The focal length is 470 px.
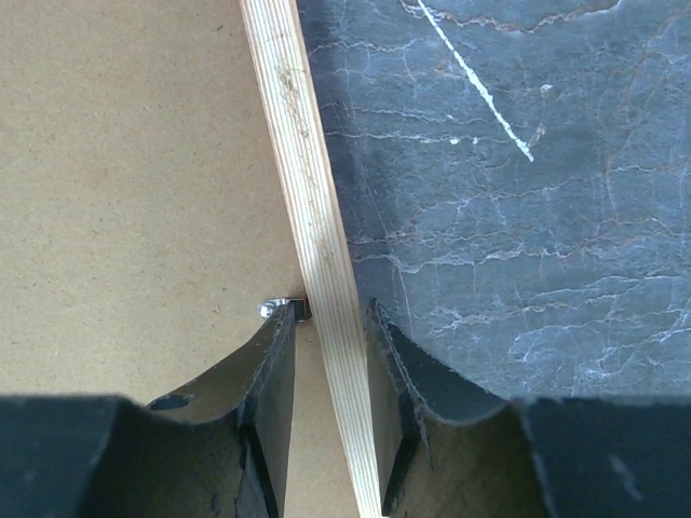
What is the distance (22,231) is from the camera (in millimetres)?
150

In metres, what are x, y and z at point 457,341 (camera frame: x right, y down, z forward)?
(0.040, 0.030, 0.170)

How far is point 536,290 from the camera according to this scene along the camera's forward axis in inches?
6.64

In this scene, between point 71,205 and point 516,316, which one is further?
point 516,316

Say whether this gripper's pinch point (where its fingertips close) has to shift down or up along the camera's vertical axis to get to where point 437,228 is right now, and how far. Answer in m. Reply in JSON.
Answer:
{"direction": "up", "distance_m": 0.028}

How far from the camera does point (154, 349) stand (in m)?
0.158

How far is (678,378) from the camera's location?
0.179 metres

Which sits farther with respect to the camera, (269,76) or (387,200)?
(387,200)

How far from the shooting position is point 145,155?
148 millimetres

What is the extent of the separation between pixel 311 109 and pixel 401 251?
0.057 metres

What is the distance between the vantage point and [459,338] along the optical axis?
17.0 centimetres

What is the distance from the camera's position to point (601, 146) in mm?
161

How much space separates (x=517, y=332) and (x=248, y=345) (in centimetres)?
10.8

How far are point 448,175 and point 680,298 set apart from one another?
9.9 centimetres

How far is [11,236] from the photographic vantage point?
15.0 centimetres

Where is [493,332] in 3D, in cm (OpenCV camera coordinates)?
(5.4, 2.7, 17.0)

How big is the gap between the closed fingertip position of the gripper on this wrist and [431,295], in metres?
0.039

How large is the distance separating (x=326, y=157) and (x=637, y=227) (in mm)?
114

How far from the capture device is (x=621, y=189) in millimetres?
164

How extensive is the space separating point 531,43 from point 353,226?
0.083 m

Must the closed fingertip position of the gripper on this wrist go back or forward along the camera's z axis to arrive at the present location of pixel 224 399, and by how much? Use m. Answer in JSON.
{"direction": "back", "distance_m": 0.076}

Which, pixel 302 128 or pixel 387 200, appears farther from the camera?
pixel 387 200

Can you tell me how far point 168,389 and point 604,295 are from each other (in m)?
0.159

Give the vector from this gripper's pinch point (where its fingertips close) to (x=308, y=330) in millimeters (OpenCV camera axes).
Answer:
(-8, 7, 8)

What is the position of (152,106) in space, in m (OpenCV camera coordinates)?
(-0.061, -0.048, 0.146)
